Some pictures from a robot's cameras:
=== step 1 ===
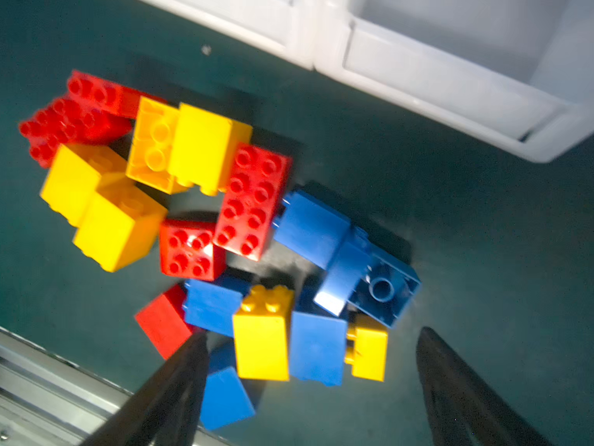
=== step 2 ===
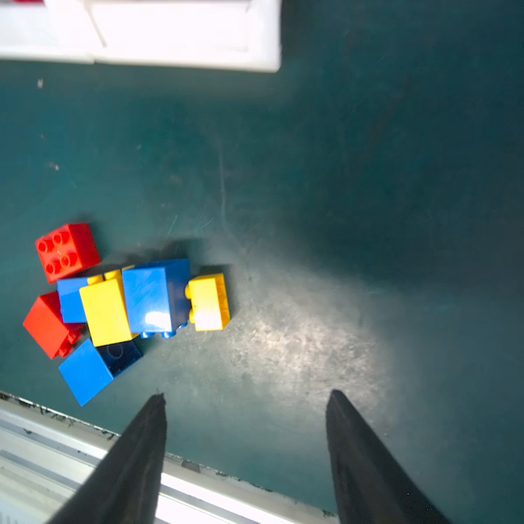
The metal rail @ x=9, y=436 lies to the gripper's left.
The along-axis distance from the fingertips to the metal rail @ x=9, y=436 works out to 4.4 inches.
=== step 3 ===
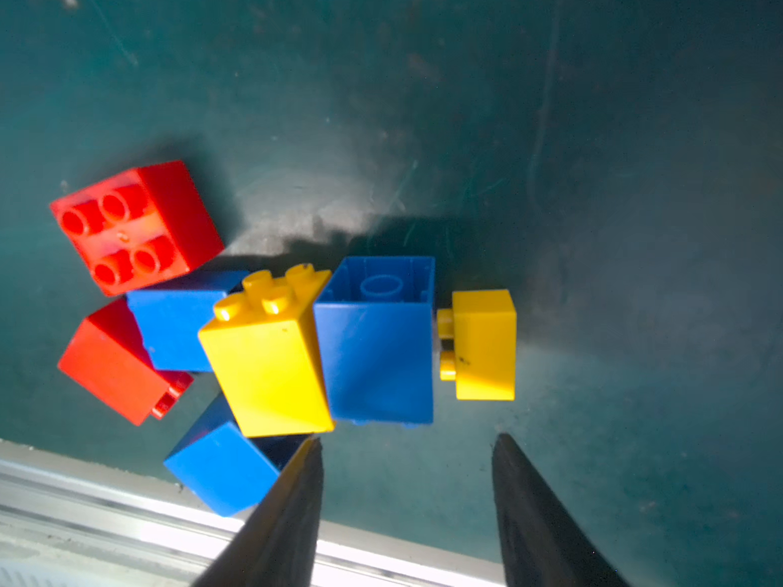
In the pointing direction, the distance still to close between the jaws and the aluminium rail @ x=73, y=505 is 2.2 inches.
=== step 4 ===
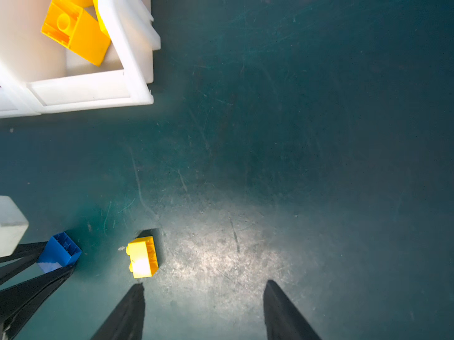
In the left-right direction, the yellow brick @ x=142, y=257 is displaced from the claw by 2.0 inches left.
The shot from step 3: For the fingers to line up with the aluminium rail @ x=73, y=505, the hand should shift 7.3 inches left.
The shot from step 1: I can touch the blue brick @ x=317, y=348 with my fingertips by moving 0.3 inches right, 2.2 inches down and 1.5 inches forward.
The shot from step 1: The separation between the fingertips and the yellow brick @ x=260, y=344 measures 3.0 inches.
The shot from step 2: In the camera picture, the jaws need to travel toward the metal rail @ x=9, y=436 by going down.
